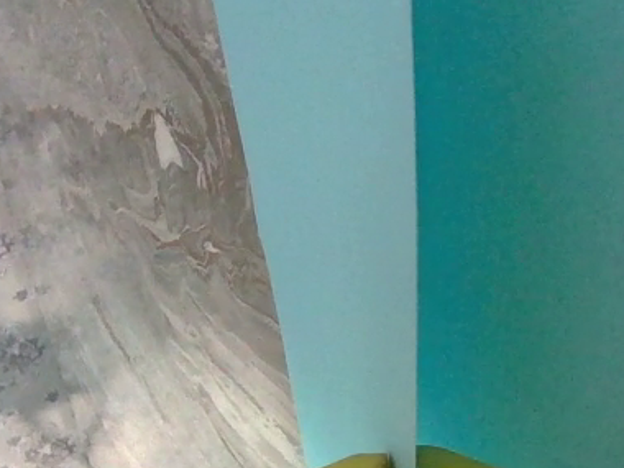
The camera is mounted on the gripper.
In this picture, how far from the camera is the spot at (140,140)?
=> 23.1 centimeters
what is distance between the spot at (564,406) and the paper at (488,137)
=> 3.9 centimeters
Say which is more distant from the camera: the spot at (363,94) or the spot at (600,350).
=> The spot at (363,94)
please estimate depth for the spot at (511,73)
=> 7.8 centimeters
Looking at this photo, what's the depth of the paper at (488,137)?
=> 8.5 centimeters
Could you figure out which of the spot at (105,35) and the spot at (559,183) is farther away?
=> The spot at (105,35)
